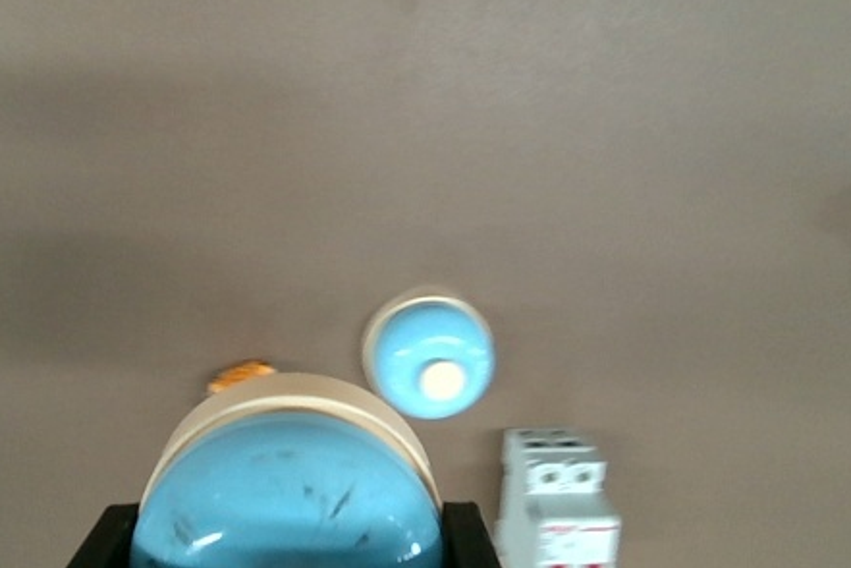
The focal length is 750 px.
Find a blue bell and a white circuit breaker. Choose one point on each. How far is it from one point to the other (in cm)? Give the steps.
Blue bell: at (290, 559), depth ≈ 12.0 cm
White circuit breaker: at (558, 514), depth ≈ 35.4 cm
Difference across the image ≈ 13.4 cm
Depth difference = 35.4 - 12.0 = 23.4 cm
Distance = sqrt(difference across the image^2 + depth difference^2) = sqrt(13.4^2 + 23.4^2) = 27.0 cm
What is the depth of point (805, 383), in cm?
40.9
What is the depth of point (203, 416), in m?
0.146
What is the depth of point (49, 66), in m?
0.343
